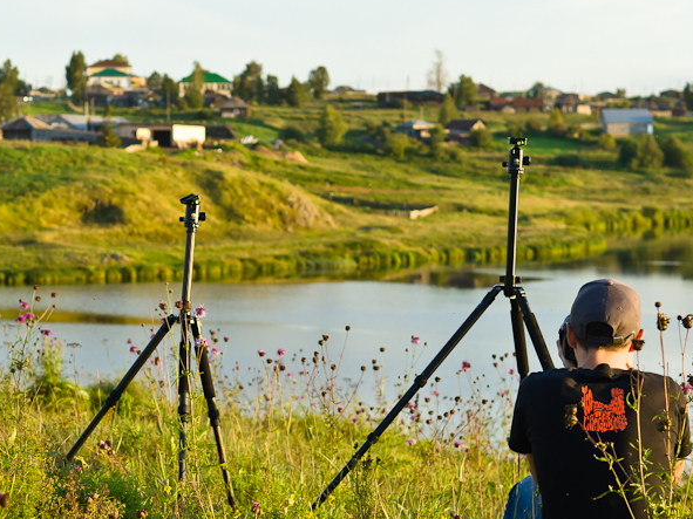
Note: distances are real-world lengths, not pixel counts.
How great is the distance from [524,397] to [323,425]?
12.9 ft

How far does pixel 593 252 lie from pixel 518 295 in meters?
41.1

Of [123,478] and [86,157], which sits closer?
[123,478]

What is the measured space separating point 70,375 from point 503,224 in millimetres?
43967

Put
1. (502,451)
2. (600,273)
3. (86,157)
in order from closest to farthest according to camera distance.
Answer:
(502,451), (600,273), (86,157)

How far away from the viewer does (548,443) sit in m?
3.16

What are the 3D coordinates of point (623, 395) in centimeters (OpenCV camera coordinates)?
(90, 45, 309)

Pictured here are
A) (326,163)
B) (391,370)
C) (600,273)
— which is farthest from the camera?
(326,163)

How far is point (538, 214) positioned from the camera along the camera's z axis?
54.4 m

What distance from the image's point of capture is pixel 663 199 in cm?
6791

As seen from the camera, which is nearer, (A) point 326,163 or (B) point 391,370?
(B) point 391,370

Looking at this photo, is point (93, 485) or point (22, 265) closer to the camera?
point (93, 485)

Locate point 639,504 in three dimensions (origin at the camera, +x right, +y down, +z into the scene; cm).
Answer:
(96, 81, 310)

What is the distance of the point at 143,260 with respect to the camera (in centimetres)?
3329

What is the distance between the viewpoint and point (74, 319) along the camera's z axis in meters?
22.8

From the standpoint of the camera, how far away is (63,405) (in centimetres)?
729

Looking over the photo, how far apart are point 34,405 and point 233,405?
1.50 meters

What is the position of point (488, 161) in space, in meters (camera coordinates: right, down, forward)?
(11.96, -8.33, 80.45)

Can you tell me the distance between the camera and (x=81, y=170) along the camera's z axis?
44016mm

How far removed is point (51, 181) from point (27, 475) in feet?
132

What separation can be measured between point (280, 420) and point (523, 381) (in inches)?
206

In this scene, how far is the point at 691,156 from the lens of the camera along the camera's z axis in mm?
82006

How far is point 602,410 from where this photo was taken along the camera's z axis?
10.1 ft
